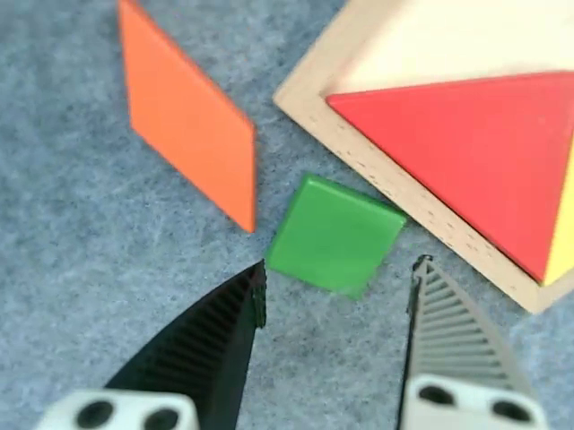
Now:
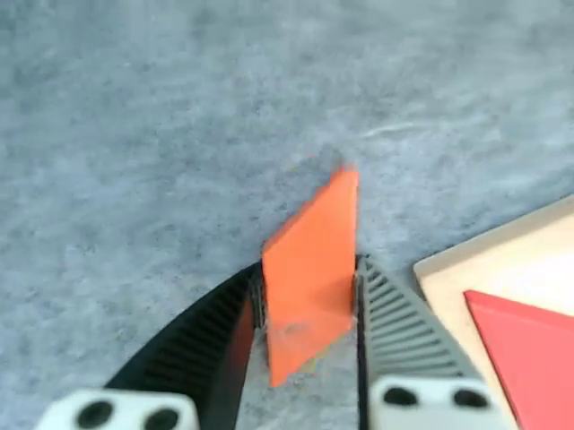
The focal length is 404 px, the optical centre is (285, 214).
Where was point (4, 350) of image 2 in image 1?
out of view
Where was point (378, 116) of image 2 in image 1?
out of view
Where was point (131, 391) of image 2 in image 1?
on the gripper
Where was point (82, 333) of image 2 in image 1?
[28, 252]
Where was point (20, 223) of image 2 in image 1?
out of view
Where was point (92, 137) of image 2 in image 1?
out of view
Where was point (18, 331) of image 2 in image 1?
out of view
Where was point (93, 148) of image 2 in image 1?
out of view
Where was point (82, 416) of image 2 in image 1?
on the gripper
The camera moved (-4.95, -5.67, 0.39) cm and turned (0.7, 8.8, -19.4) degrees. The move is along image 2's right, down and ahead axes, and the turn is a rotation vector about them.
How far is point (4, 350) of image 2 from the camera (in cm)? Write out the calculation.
Match in image 1: out of view, so can't triangulate
Depth by eye ≈ 13.0 cm
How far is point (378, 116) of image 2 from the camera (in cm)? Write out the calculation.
Match in image 1: out of view, so can't triangulate
Depth by eye ≈ 9.8 cm
